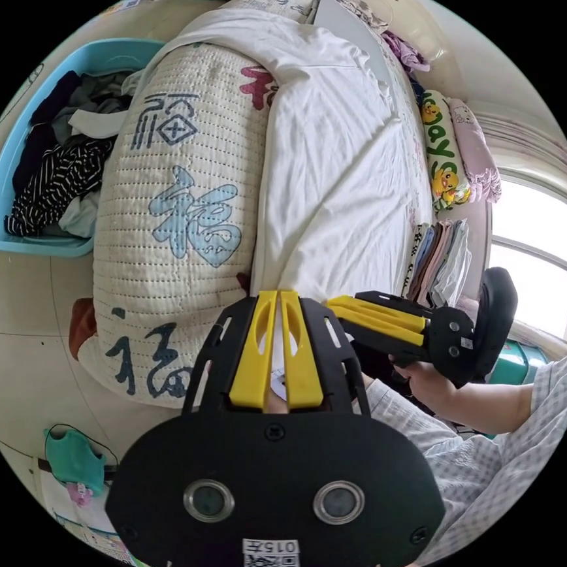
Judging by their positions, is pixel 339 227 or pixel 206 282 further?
pixel 339 227

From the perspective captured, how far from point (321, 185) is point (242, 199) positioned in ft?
0.353

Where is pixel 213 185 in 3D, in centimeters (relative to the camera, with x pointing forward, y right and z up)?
(14.1, -6.1, 8.6)

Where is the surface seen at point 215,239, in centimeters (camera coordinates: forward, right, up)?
(15.3, -6.0, 3.9)

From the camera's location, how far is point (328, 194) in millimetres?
221

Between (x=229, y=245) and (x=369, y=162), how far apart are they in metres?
0.298

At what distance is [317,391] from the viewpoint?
0.202 feet

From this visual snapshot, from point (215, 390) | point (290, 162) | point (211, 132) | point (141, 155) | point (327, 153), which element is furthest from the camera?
point (327, 153)

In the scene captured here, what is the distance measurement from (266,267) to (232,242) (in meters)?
0.040

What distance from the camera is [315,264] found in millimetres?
222

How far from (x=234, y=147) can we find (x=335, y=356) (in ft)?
0.626

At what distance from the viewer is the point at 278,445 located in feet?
0.132

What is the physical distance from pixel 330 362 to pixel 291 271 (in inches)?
5.20

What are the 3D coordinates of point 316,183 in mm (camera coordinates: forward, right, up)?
(203, 40, 121)

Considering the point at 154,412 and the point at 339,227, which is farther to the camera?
the point at 339,227

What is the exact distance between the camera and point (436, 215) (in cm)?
122.8

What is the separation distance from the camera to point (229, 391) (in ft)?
0.202

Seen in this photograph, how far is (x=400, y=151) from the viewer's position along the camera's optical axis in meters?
0.382

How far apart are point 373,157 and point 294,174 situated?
227 mm

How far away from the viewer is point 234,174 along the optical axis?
15.1 cm

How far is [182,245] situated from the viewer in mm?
135

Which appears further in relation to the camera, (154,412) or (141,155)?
(154,412)

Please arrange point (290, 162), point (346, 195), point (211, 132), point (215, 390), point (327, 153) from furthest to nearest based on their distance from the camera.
point (346, 195) → point (327, 153) → point (290, 162) → point (211, 132) → point (215, 390)
